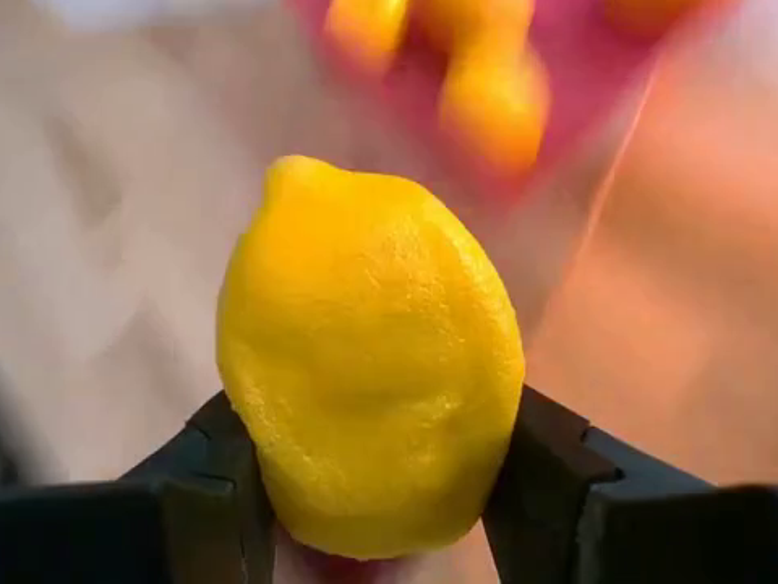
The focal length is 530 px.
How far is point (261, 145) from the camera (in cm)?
33.3
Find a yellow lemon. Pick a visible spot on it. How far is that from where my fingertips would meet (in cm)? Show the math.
Where the fingertips would meet: at (390, 383), depth: about 10.9 cm
Yellow lemon: at (368, 357), depth: about 7.7 cm
Ahead = object depth - fingertip depth = 7.7 - 10.9 = -3.2 cm
Right of the fingertips: about -0.6 cm
Down from the fingertips: about -0.9 cm
Distance = sqrt(ahead^2 + right^2 + down^2) = sqrt((-3.2)^2 + (-0.6)^2 + (-0.9)^2) = 3.4 cm
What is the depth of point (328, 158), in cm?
32.5
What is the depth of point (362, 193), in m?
0.084
